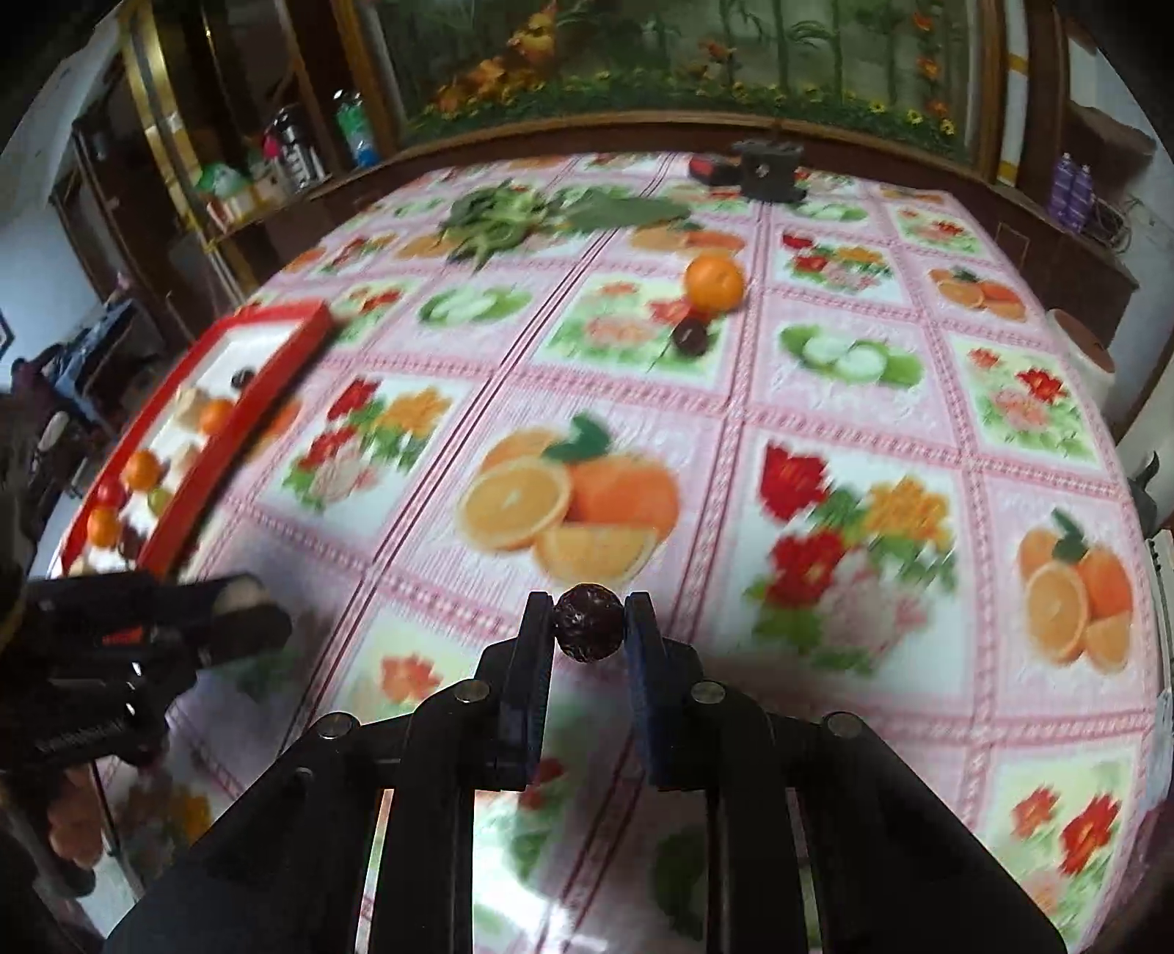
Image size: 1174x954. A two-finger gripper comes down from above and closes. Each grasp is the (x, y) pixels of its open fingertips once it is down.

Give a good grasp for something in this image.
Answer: [[656, 294], [772, 299]]

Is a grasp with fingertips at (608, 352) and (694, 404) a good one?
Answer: No

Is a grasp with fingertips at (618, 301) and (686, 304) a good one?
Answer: No

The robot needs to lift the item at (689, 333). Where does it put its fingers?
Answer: [[650, 344], [729, 348]]

